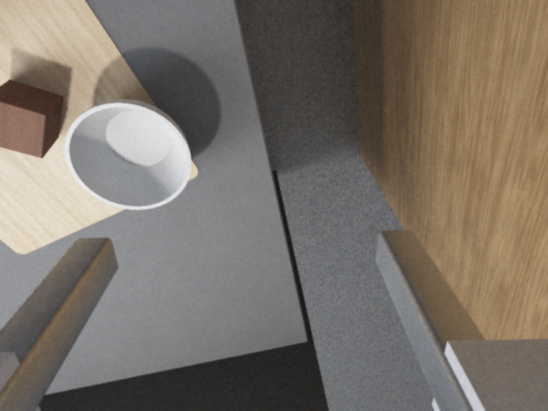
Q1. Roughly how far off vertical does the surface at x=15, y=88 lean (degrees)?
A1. 0 deg

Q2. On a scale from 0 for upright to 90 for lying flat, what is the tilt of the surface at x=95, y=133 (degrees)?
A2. 37 deg

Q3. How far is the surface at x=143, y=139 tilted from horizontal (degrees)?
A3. 0 deg

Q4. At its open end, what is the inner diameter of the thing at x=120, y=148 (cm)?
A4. 12 centimeters

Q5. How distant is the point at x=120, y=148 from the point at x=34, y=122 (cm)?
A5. 9 centimeters

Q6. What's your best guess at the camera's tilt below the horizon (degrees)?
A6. 54 deg

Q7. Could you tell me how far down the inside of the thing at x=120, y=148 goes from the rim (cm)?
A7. 5 centimeters

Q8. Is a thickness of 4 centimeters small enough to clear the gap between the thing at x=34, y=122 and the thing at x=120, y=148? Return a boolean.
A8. false

